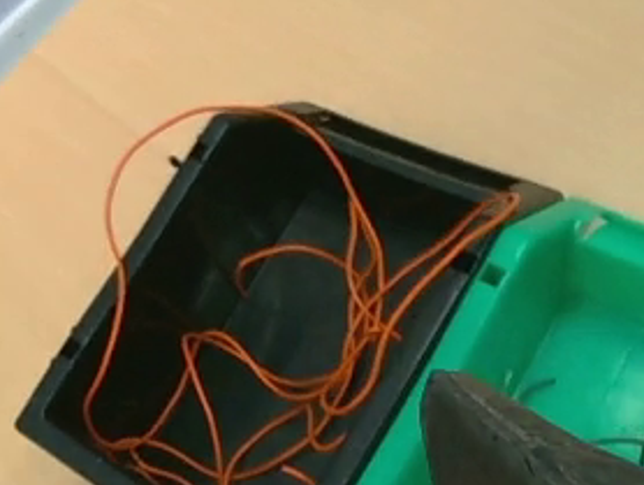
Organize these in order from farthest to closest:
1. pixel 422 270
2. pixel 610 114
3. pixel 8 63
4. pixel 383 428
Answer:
pixel 8 63 → pixel 610 114 → pixel 422 270 → pixel 383 428

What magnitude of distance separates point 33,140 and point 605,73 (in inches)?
11.09

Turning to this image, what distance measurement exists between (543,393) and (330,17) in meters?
0.21

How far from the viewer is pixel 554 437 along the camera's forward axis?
113mm

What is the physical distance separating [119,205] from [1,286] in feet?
0.24

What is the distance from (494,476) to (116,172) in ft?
1.16

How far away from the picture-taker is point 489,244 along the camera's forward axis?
0.29 metres

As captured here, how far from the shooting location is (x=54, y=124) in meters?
0.47

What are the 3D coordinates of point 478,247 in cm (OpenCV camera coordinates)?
(4.8, 0.2, 29.2)

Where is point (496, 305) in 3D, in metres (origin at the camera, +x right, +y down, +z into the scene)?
(0.053, 0.019, 0.285)

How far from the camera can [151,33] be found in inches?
18.93

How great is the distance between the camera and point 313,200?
39.6cm

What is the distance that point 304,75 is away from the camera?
441mm

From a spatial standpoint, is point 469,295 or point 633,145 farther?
point 633,145

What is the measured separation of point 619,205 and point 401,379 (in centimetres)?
14.1

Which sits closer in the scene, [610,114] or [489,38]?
[610,114]

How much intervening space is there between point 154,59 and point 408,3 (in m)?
0.13

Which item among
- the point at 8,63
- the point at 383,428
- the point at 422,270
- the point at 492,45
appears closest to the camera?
the point at 383,428

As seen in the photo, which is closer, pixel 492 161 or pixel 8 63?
pixel 492 161

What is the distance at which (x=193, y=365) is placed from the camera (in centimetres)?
35.8

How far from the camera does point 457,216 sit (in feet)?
1.14

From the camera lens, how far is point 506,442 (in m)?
0.12

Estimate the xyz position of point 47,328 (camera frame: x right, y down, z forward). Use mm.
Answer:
(-131, 41, 419)
